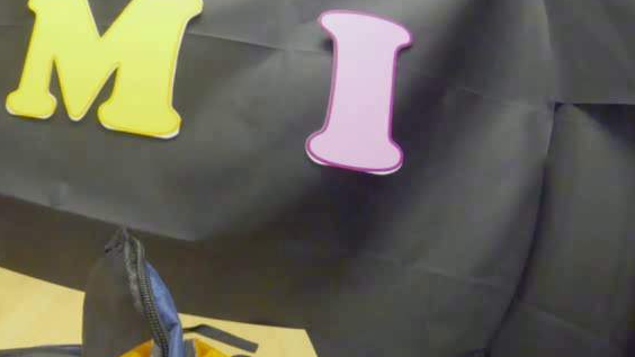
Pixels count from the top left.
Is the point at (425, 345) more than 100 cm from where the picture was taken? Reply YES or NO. NO
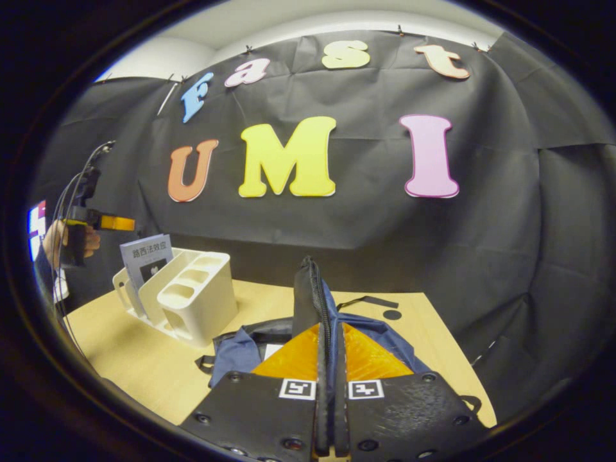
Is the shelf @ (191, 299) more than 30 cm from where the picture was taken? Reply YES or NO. YES
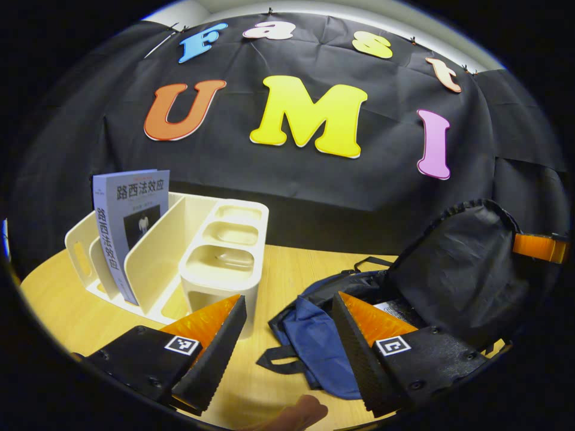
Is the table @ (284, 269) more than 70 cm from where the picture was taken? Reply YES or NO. NO
